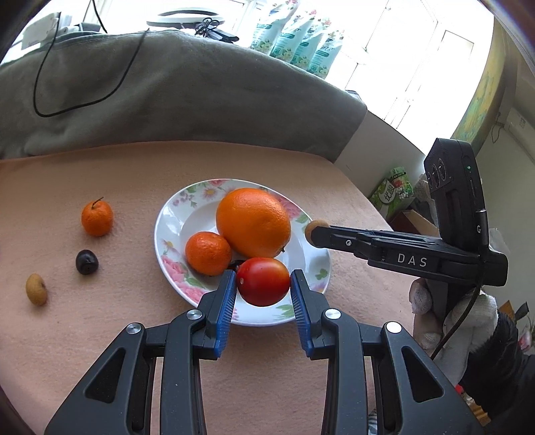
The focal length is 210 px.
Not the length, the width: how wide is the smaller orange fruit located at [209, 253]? 41 millimeters.
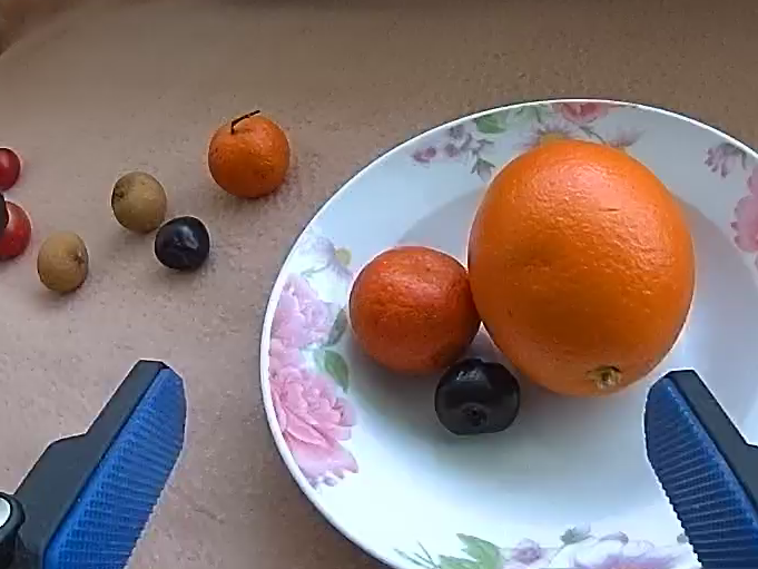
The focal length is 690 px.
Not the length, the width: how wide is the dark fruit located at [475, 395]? 25 millimeters.
